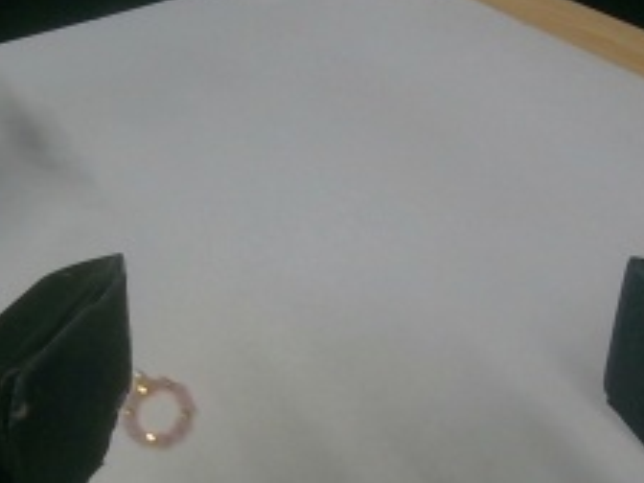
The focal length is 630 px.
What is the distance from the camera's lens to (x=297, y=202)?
0.312m

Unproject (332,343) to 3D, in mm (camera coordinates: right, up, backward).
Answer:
(4, -40, -247)

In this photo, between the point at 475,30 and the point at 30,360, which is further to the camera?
the point at 475,30

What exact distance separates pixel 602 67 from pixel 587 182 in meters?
0.123

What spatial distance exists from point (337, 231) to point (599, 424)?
0.137 m

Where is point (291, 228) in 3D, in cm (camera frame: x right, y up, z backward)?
(-1.4, 0.6, -29.7)

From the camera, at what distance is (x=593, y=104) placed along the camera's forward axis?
1.202 feet

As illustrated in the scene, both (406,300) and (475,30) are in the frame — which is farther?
(475,30)

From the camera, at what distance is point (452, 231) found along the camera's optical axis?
0.960 ft

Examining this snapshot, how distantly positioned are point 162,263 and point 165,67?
0.192 m

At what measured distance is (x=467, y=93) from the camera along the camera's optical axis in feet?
1.254

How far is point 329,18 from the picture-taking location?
0.467m

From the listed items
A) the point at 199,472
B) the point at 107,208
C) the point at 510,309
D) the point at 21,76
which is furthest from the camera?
the point at 21,76

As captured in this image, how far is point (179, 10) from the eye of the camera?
1.609 feet

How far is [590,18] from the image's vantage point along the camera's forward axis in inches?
19.52

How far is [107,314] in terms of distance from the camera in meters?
0.083

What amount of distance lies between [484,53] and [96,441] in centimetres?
39.5

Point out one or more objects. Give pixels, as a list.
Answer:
- ring [156, 415]
